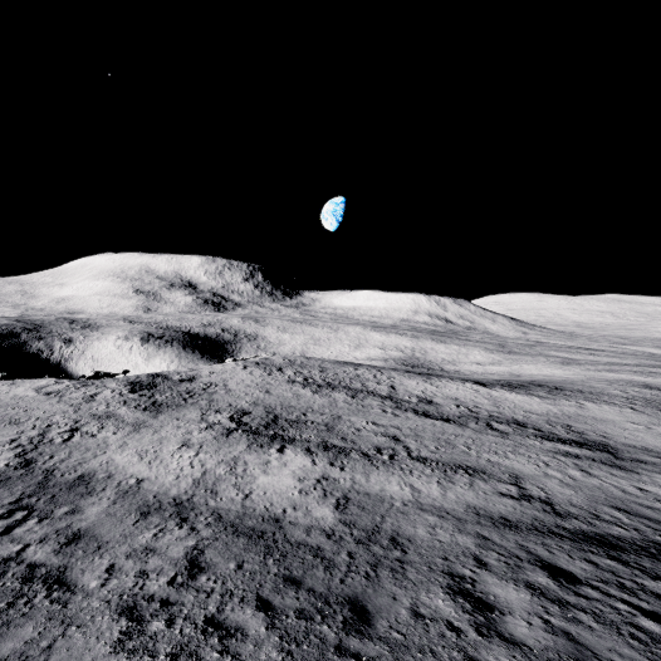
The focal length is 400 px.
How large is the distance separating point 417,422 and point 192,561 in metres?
21.7

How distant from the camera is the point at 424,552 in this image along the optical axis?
1112 centimetres

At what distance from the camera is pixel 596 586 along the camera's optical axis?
378 inches

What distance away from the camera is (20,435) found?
20669 mm

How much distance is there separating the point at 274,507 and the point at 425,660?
822cm

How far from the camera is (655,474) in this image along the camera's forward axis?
20.6 metres

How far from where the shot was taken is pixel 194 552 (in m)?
10.3

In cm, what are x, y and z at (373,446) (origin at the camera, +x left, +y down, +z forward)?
(-238, 657, 2215)

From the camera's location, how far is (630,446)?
87.1 feet

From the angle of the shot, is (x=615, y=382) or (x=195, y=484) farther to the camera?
(x=615, y=382)

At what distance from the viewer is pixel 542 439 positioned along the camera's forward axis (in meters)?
26.9

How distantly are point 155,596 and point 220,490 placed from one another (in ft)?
23.6

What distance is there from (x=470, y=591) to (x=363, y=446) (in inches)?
513

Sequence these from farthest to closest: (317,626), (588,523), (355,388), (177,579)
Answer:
1. (355,388)
2. (588,523)
3. (177,579)
4. (317,626)

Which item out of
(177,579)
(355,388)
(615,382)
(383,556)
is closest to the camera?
(177,579)

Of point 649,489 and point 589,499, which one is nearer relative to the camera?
point 589,499

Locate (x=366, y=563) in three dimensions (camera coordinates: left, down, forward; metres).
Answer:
(-0.91, 6.07, 10.22)

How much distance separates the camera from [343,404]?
34.4 m

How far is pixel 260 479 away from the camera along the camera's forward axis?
54.3ft

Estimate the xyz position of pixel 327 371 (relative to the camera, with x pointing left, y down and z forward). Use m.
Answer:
(0.46, 5.46, 50.83)

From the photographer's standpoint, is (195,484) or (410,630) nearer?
(410,630)

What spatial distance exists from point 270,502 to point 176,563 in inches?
198

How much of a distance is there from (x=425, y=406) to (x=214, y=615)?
1173 inches
